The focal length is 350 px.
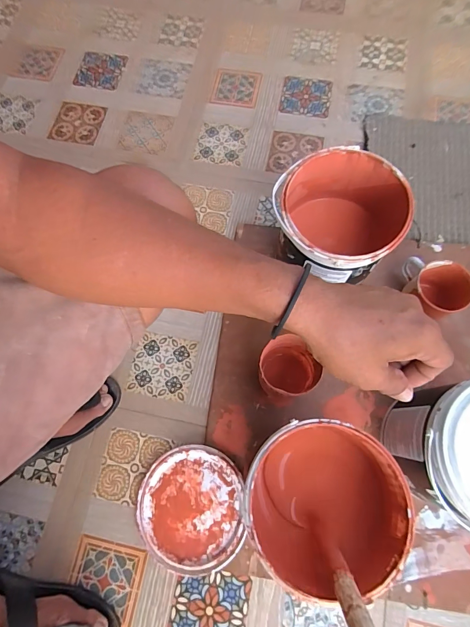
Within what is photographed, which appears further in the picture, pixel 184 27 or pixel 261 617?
pixel 184 27

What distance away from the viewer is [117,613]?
20.53 inches

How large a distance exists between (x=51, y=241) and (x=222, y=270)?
123 millimetres

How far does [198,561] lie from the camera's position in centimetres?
52.3

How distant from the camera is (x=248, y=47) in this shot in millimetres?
874

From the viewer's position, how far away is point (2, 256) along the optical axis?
0.26 m

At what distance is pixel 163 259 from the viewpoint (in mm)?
256

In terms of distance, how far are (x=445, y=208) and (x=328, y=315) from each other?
613 millimetres

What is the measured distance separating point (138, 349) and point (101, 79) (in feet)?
2.21

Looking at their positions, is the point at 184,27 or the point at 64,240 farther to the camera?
the point at 184,27

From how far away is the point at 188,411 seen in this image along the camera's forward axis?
0.61m

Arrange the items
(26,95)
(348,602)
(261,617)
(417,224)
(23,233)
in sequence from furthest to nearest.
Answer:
(26,95)
(417,224)
(261,617)
(348,602)
(23,233)

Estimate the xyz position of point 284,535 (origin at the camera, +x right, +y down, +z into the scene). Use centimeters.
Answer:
(6.5, 29.2, 46.2)

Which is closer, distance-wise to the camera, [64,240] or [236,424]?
[64,240]

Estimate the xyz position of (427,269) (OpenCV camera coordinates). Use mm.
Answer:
(317, -73, 577)

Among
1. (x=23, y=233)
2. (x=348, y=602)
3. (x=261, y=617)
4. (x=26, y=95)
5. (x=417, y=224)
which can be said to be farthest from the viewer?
(x=26, y=95)

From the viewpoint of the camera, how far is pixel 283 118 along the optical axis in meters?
0.79

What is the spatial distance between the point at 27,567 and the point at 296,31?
4.010 feet

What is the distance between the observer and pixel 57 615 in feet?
1.59

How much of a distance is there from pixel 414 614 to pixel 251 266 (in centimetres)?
59.1

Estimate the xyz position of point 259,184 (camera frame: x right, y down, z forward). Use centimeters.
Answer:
(5.2, -26.9, 73.3)

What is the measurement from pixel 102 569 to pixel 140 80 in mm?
997

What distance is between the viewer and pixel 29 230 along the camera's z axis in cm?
24.7
